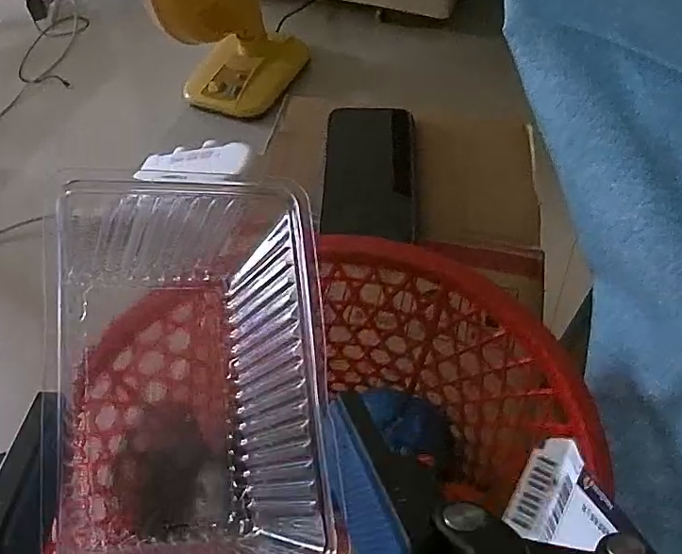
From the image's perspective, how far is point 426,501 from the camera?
0.09 meters

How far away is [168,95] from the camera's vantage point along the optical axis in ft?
3.86

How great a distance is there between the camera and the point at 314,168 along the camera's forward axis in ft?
1.51

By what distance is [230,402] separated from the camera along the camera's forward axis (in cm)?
13.9

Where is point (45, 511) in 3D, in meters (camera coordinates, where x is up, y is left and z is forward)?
(-0.040, 0.047, 0.081)

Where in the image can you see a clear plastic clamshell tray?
(192, 366)

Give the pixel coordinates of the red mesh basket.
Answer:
[466,328]

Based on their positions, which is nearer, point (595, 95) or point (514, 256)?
point (595, 95)

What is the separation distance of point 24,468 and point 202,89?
1134 millimetres

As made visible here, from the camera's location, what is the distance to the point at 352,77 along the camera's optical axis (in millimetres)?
1156

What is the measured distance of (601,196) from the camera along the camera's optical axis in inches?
9.40

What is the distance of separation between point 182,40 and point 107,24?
0.55 m

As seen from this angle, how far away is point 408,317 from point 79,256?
0.18m

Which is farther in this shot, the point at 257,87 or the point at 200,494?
the point at 257,87

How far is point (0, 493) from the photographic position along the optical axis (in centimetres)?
7.2

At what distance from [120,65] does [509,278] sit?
3.851 ft

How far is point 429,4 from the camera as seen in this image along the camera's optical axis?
114.8cm

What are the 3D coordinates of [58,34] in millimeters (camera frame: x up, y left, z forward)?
(685, 756, 1368)

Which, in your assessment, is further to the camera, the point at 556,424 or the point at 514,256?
the point at 514,256
